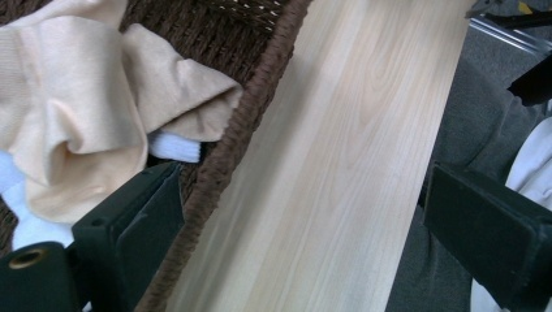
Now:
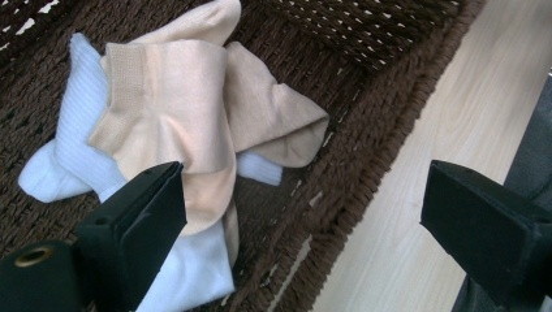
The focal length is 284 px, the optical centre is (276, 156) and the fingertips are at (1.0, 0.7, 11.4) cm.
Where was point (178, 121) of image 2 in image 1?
[65, 101]
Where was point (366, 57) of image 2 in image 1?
[274, 24]
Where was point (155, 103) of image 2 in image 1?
[42, 88]
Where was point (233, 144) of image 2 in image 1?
[143, 125]
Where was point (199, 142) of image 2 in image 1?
[87, 119]
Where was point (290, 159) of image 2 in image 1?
[207, 133]
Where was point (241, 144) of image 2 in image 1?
[151, 124]
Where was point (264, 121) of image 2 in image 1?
[170, 97]
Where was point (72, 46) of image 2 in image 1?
out of view
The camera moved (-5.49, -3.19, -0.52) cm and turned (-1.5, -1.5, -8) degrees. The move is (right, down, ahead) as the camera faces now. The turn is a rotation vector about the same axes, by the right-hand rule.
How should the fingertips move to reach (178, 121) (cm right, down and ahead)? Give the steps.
In image 1: (65, 101)
Lens distortion: small
Corrected for the turn = (65, 101) rotated by (1.5, 1.5, 8) degrees = (85, 66)
Parallax in x = 85 − 178 = -93 px
Pixels from centre = 85 − 276 = -191 px
Depth = (focal length × move right − pixels from centre × move ahead) ÷ parallax = (284 × (-5.49) − (-191) × (-0.52)) ÷ (-93) = (-1559.16 − 99.32) ÷ (-93) = -1658.48 ÷ (-93) = 17.8 cm
Right of the camera = (x − centre x) × depth ÷ focal length = (178 − 276) × 17.8 ÷ 284 = -6.1 cm
Down from the camera = (y − centre y) × depth ÷ focal length = (121 − 156) × 17.8 ÷ 284 = -2.2 cm
From the fingertips = (right, down, depth) − fingertips = (-6.1, -2.2, 17.8) − (1.0, 0.7, 11.4) = (-7.1, -2.9, 6.4) cm
Would closing now pinch that exact spot? no
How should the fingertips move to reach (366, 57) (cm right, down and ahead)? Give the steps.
In image 1: (274, 24)
Lens distortion: small
Corrected for the turn = (274, 24) rotated by (1.5, 1.5, 8) degrees = (301, 16)
Parallax in x = 301 − 366 = -65 px
Pixels from centre = 301 − 276 = 25 px
Depth = (focal length × move right − pixels from centre × move ahead) ÷ parallax = (284 × (-5.49) − 25 × (-0.52)) ÷ (-65) = (-1559.16 − (-13)) ÷ (-65) = -1546.16 ÷ (-65) = 23.8 cm
Right of the camera = (x − centre x) × depth ÷ focal length = (366 − 276) × 23.8 ÷ 284 = 7.5 cm
Down from the camera = (y − centre y) × depth ÷ focal length = (57 − 156) × 23.8 ÷ 284 = -8.3 cm
From the fingertips = (right, down, depth) − fingertips = (7.5, -8.3, 23.8) − (1.0, 0.7, 11.4) = (6.5, -9.0, 12.4) cm
Would closing now pinch that exact spot? no
